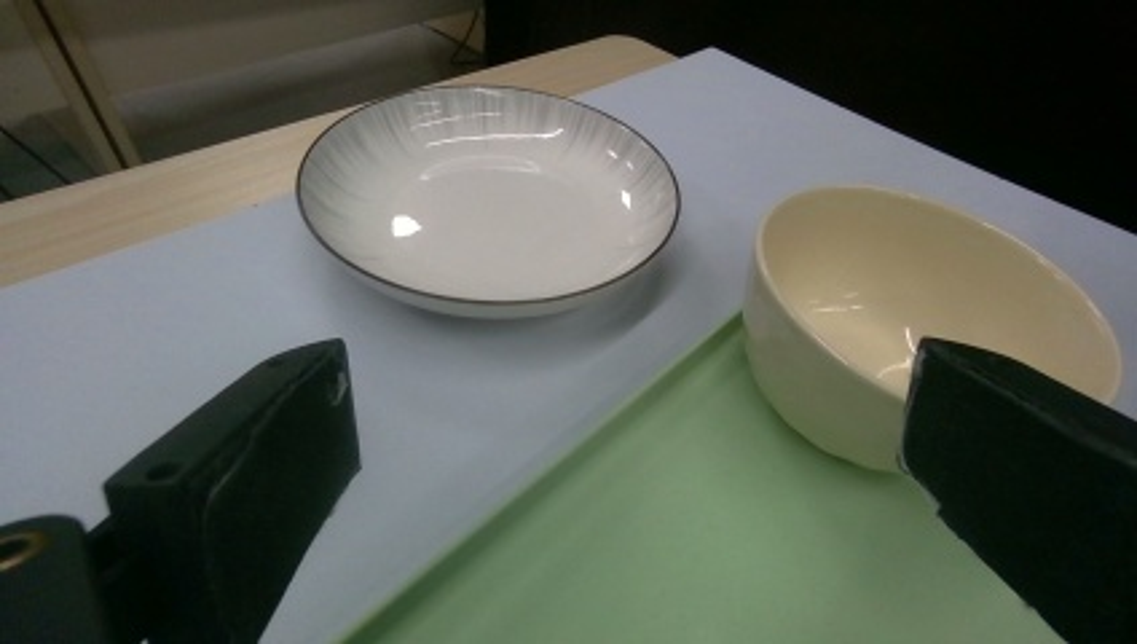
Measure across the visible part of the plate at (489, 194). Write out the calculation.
Physical size ≈ 17.1 cm
Opposite edges: (298, 202), (679, 202)
Size in the image = 679 - 298 = 381 px
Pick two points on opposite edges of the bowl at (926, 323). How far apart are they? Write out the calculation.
Physical size ≈ 11.7 cm
Opposite edges: (752, 362), (1052, 264)
Size in the image = sqrt((1052 - 752)^2 + (362 - 264)^2) = 316 px
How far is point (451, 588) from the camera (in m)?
0.170
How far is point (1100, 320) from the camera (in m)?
0.191
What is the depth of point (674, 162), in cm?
35.7
